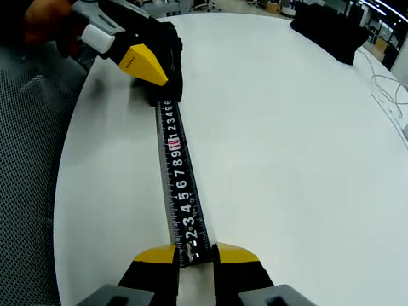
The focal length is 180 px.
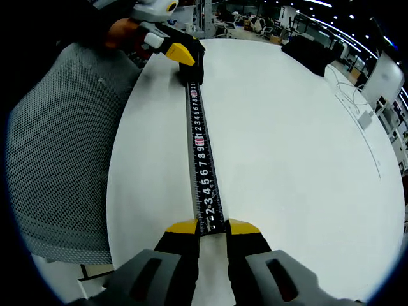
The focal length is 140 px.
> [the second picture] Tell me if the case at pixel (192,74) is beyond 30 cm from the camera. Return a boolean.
False
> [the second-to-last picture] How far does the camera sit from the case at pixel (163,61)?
The case at pixel (163,61) has a depth from the camera of 16.4 cm.
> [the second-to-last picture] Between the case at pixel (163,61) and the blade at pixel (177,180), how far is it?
The real-world distance between the blade at pixel (177,180) and the case at pixel (163,61) is approximately 11.9 cm.
